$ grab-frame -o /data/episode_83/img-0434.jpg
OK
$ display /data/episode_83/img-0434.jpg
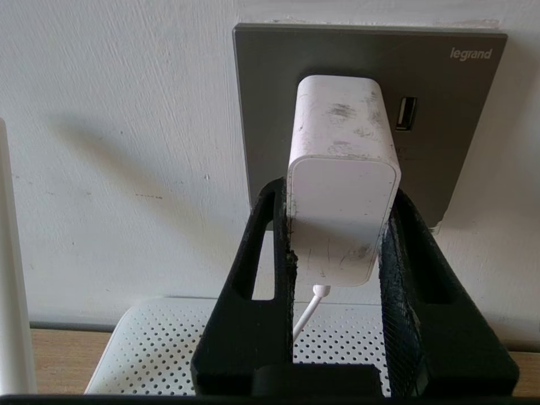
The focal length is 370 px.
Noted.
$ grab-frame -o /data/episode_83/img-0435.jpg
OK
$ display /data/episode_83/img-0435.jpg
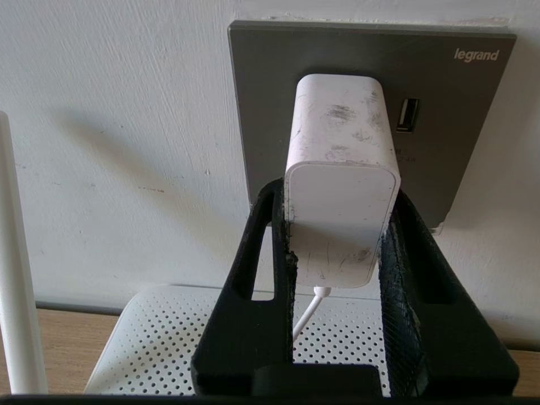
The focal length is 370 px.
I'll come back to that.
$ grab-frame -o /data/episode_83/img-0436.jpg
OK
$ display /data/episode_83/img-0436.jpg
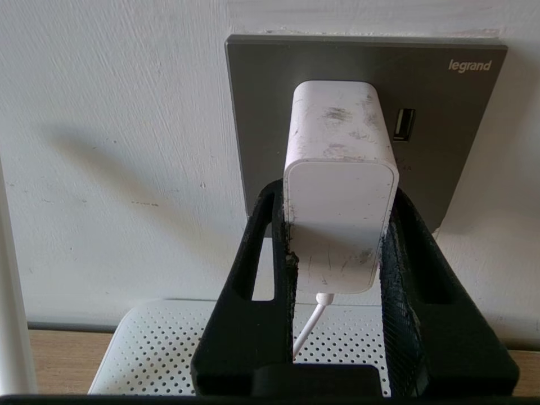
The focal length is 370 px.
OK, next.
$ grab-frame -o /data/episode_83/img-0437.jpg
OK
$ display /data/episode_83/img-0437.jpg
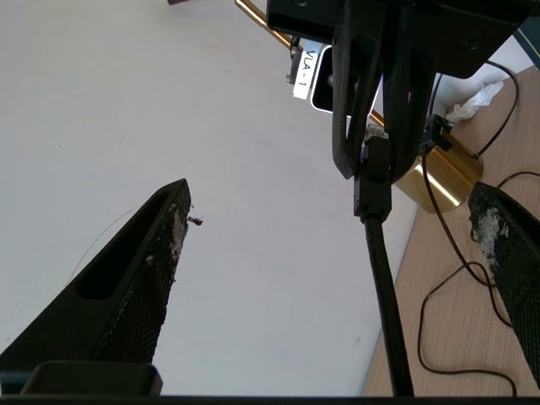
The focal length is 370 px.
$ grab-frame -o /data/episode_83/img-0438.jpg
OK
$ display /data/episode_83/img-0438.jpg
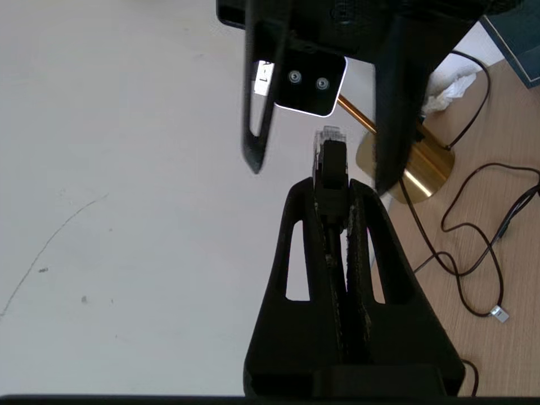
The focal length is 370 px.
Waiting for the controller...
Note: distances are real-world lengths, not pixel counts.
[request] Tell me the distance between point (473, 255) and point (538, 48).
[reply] 0.294m.
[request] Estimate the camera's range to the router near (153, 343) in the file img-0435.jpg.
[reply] 0.193m.
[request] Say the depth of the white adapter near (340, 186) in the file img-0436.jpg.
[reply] 0.097m.
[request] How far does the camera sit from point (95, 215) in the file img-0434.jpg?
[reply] 0.189m.
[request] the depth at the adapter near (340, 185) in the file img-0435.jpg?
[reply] 0.096m.
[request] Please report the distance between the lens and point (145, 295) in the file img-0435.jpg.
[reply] 0.220m.
